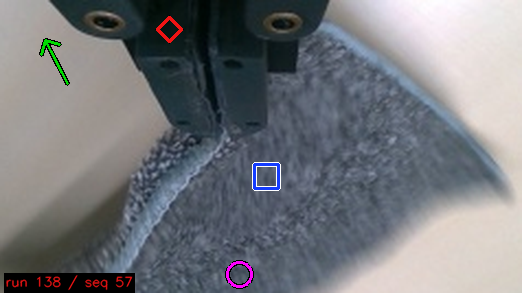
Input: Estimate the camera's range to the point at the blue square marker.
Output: 23.2 centimetres
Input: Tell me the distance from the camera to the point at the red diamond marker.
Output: 7.9 centimetres
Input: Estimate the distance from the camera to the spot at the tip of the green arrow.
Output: 19.3 centimetres
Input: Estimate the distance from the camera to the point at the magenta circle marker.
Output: 27.6 centimetres
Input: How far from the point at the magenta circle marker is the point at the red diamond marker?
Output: 21.8 centimetres
